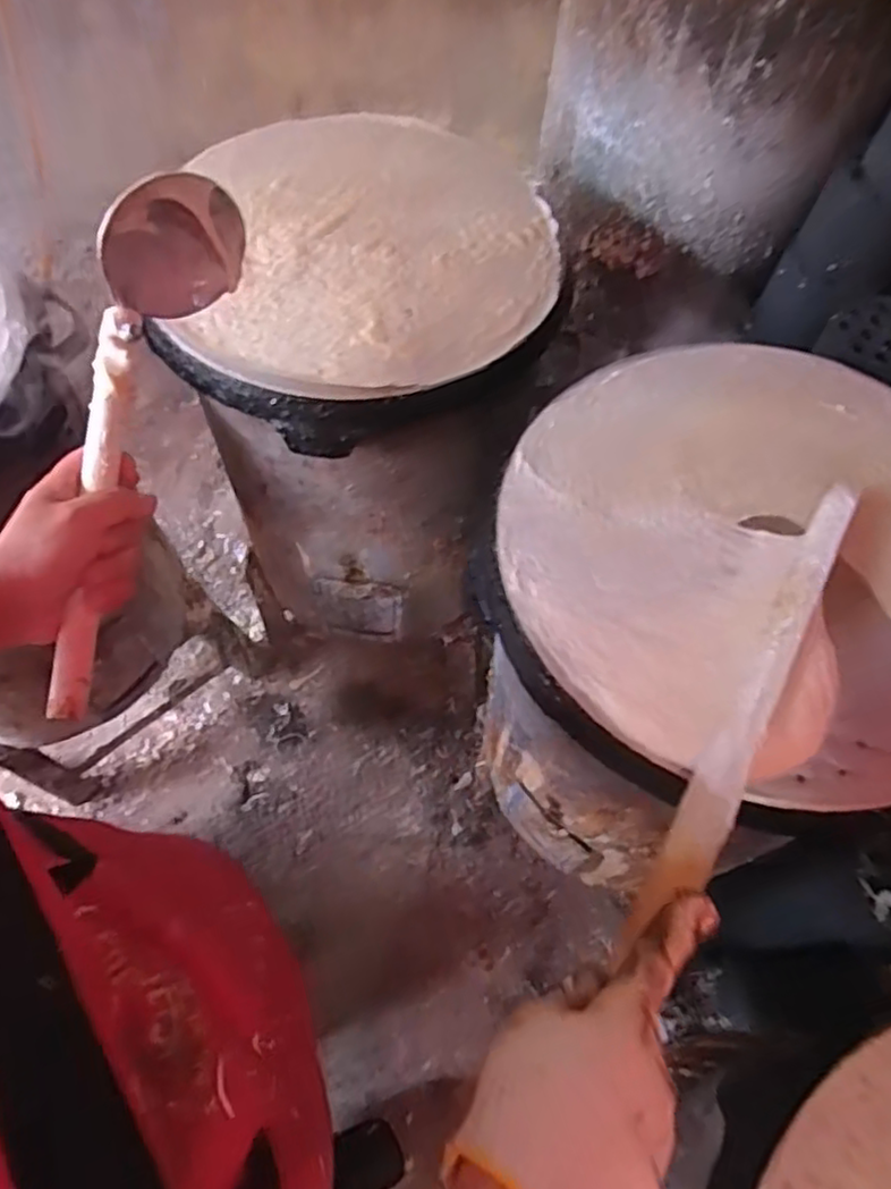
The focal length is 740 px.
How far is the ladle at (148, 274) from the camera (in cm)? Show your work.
Edge pixels: (141, 180), (83, 716)
True size ≈ 33.1 cm
Size in pixels = √((141 - 83)² + (716 - 180)²) = 539 px
Depth = focal length · true size / size in pixels = 740 · 33.1 / 539 = 45.4 cm
